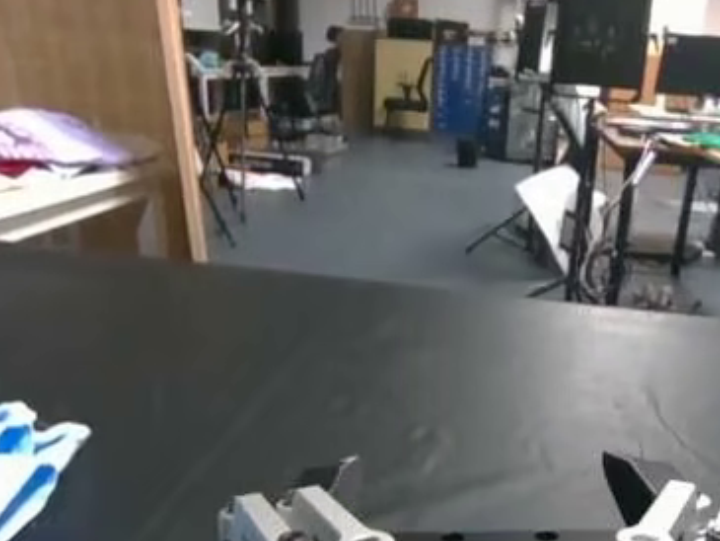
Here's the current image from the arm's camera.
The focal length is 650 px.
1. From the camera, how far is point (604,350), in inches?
about 19.6 inches
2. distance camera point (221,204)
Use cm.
about 434.8 centimetres
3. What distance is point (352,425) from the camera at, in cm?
about 40.6 centimetres
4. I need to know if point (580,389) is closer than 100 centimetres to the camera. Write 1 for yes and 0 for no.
1
